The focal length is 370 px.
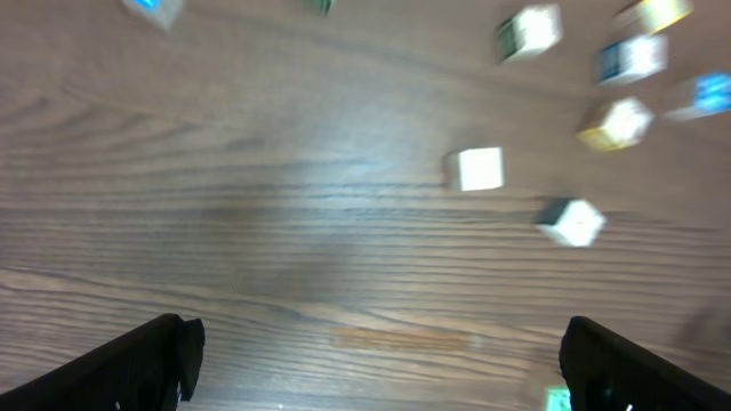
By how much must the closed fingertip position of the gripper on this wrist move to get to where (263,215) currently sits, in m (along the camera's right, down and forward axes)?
(-0.079, -0.027, 0.191)

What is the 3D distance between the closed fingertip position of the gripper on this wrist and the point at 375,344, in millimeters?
225

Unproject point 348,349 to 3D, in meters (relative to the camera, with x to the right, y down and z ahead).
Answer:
(-0.014, 0.117, 0.301)

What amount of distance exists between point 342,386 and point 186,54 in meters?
0.284

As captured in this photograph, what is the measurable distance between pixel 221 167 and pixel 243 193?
0.026 m

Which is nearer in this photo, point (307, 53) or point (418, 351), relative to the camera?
point (307, 53)

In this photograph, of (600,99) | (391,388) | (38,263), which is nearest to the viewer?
(38,263)

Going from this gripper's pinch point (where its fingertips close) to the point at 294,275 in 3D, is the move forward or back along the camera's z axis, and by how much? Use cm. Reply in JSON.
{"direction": "forward", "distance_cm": 19.6}

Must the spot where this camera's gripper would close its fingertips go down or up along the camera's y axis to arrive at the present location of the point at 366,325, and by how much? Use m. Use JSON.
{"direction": "down", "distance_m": 0.064}

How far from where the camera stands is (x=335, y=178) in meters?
0.297

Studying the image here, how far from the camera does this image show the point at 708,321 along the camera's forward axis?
0.377 m

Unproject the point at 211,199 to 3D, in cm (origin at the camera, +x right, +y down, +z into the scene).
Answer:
(-11.6, -0.6, 27.8)

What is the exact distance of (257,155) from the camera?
284 millimetres

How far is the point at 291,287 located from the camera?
29.1 centimetres

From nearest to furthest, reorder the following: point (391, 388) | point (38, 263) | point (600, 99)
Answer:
point (38, 263)
point (391, 388)
point (600, 99)

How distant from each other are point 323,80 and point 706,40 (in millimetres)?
390

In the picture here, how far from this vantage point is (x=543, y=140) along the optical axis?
1.098 feet

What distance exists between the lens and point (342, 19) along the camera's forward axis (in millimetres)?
296

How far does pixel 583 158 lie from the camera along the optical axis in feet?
1.127

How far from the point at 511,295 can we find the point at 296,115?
0.241 m

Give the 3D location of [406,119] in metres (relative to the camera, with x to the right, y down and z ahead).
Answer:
(0.033, -0.072, 0.308)

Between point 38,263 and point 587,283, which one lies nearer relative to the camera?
point 38,263

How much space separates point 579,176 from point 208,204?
0.324 meters

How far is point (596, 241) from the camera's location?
348 millimetres

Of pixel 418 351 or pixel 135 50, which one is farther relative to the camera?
pixel 418 351

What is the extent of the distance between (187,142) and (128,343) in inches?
8.88

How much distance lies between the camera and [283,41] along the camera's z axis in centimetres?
28.7
